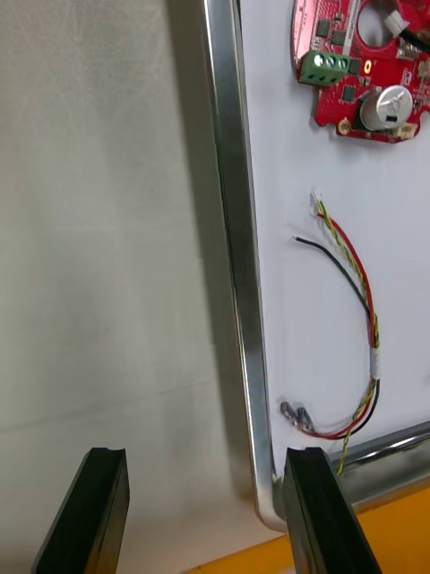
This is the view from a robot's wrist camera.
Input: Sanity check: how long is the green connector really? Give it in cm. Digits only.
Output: 2.0
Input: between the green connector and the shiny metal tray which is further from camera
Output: shiny metal tray
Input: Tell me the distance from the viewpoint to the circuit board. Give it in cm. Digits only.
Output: 14.9
